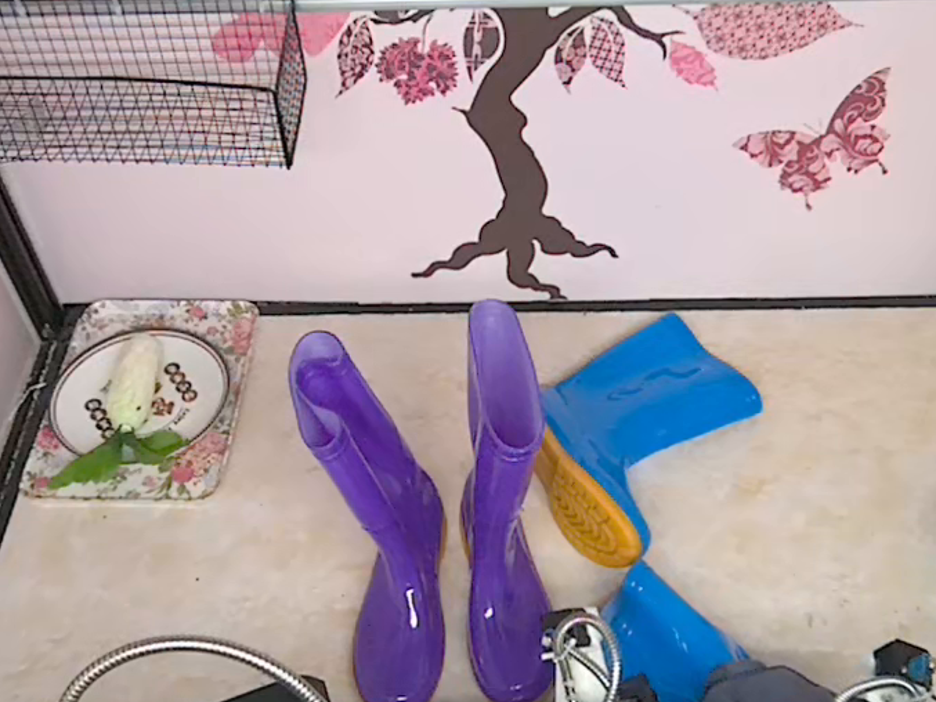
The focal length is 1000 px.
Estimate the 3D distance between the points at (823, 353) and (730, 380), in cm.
13.6
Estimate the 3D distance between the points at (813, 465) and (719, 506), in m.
0.123
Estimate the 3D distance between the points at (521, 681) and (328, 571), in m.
0.235
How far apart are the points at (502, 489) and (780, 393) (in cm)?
46.0
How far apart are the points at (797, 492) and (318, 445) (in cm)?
54.6
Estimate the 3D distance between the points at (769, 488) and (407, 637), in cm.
42.6
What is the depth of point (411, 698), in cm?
88.3
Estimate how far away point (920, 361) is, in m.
1.180
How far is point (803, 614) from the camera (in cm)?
96.8
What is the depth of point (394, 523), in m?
0.882
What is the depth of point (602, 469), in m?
0.992
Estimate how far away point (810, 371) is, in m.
1.175
